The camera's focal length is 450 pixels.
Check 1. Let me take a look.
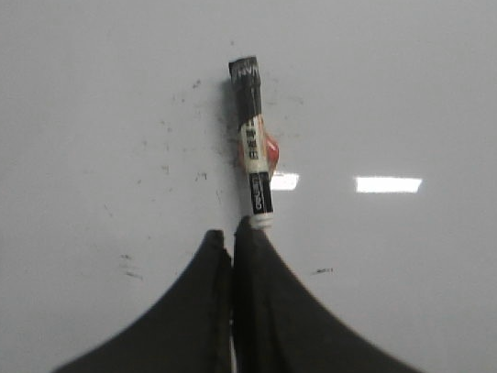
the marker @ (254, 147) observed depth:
30 centimeters.
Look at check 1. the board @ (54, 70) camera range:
32 centimeters.
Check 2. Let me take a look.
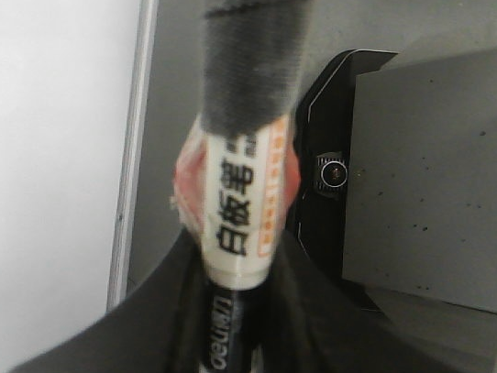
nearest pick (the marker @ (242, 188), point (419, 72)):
The marker @ (242, 188).
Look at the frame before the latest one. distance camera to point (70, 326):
32 centimeters.
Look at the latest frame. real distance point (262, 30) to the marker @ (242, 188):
3 centimeters.
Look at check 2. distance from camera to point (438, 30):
107 centimeters.
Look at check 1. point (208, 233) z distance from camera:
13 centimeters.
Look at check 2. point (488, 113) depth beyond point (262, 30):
44 centimeters.
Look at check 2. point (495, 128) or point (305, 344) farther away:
Point (495, 128).
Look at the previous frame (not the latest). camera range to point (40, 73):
32 centimeters.
